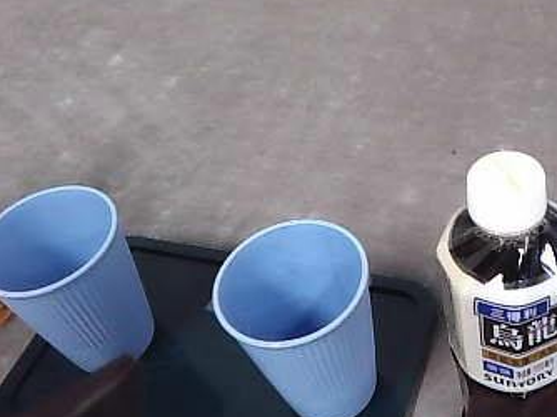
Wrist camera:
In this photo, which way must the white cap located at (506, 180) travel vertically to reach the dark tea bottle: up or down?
down
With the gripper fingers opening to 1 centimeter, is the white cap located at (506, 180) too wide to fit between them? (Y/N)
Y
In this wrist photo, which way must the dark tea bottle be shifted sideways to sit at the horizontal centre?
left
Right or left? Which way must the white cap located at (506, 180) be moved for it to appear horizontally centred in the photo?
left
